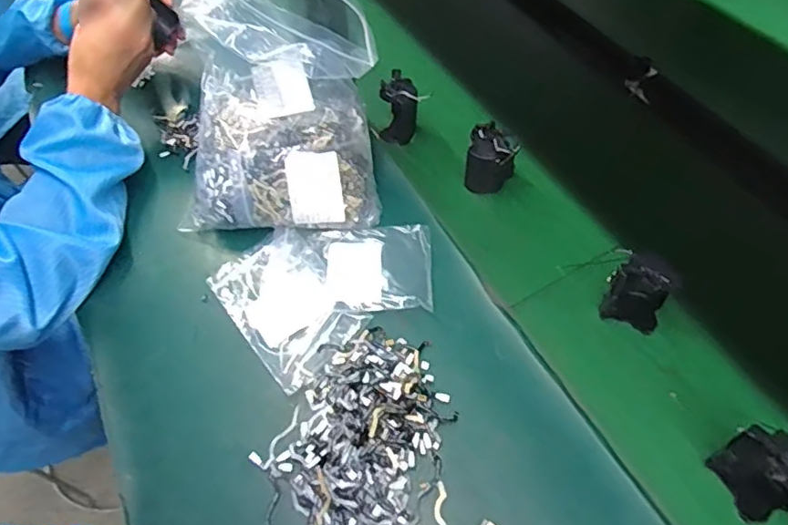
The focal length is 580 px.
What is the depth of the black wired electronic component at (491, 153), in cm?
58.6
